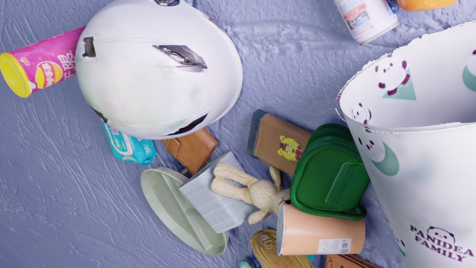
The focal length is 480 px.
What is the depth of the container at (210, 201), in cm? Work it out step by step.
Opposite edges: (203, 167), (245, 220)
Actual span ~ 11.9 cm
Span in pixels = sqrt((245 - 203)**2 + (220 - 167)**2) = 68 px
Distance = focal length * actual span / span in pixels = 480 * 11.9 / 68 = 84.0 cm
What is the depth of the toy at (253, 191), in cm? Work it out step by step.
Opposite edges: (211, 190), (290, 191)
Actual span ~ 12.5 cm
Span in pixels = sqrt((290 - 211)**2 + (191 - 190)**2) = 79 px
Distance = focal length * actual span / span in pixels = 480 * 12.5 / 79 = 75.9 cm
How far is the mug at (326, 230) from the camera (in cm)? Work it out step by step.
Opposite edges: (276, 229), (365, 229)
Actual span ~ 13.2 cm
Span in pixels = 365 - 276 = 89 px
Distance = focal length * actual span / span in pixels = 480 * 13.2 / 89 = 71.2 cm
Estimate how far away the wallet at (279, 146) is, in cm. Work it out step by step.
Opposite edges: (250, 121), (306, 146)
Actual span ~ 9.3 cm
Span in pixels = sqrt((306 - 250)**2 + (146 - 121)**2) = 61 px
Distance = focal length * actual span / span in pixels = 480 * 9.3 / 61 = 73.2 cm
